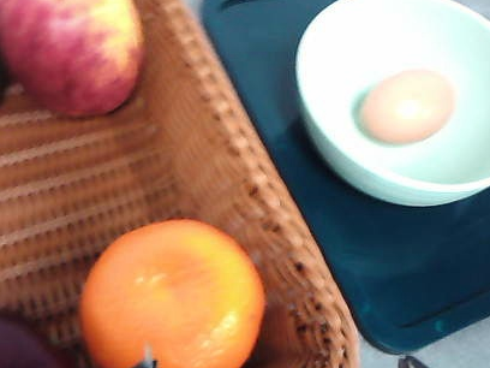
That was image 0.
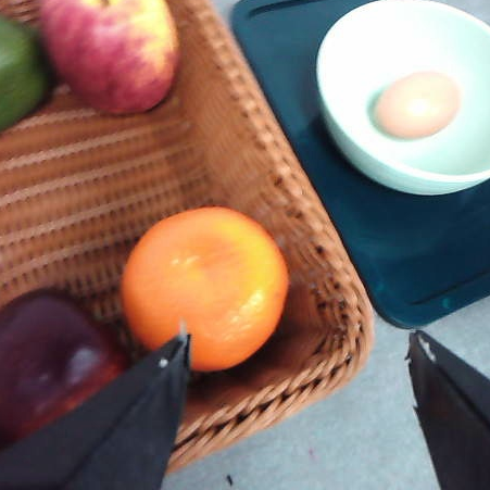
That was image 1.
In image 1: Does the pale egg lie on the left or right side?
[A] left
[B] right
[B]
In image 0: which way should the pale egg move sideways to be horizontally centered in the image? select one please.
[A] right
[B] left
[B]
